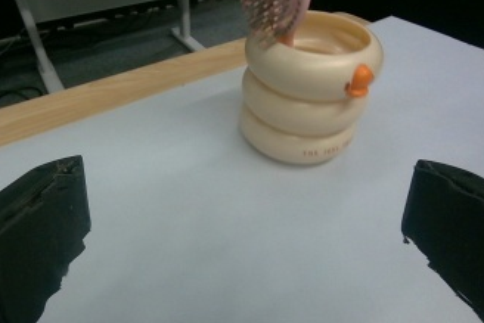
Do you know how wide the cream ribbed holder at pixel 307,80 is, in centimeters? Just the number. 9.6
